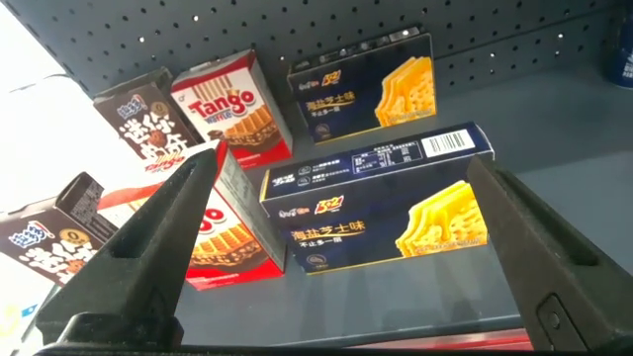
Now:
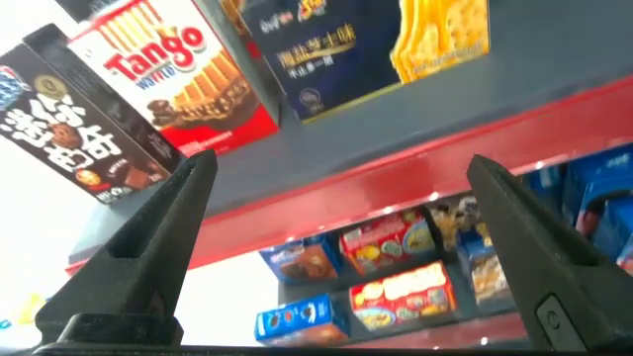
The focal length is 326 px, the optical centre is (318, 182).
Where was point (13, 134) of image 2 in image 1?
[30, 263]
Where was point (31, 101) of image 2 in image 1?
[53, 244]
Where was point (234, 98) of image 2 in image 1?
[245, 254]
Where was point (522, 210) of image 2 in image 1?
on the gripper
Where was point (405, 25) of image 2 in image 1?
[412, 224]
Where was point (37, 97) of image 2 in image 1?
[59, 242]
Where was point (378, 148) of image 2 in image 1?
[375, 335]
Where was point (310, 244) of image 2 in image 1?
hidden
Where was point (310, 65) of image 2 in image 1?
[320, 241]
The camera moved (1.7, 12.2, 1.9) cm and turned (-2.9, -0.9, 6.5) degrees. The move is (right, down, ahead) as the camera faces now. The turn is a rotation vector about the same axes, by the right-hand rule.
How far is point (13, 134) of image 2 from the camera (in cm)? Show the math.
Same point in image 1: (30, 263)
Lens distortion: small
Without the rotation = (30, 263) rotated by (2.9, 0.9, -6.5) degrees = (53, 276)
Shift in y = 276 − 134 = 142 px
Pixels from centre = 276 − 182 = 94 px
Depth = (focal length × move down − pixels from centre × move ahead) ÷ shift = (326 × 12.2 − 94 × 1.9) ÷ 142 = (3977.2 − 178.6) ÷ 142 = 3798.6 ÷ 142 = 26.8 cm
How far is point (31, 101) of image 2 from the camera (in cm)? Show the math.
Same point in image 1: (53, 244)
Lens distortion: small
Without the rotation = (53, 244) rotated by (2.9, 0.9, -6.5) degrees = (72, 255)
Shift in y = 255 − 101 = 154 px
Pixels from centre = 255 − 182 = 73 px
Depth = (focal length × move down − pixels from centre × move ahead) ÷ shift = (326 × 12.2 − 73 × 1.9) ÷ 154 = (3977.2 − 138.7) ÷ 154 = 3838.5 ÷ 154 = 24.9 cm
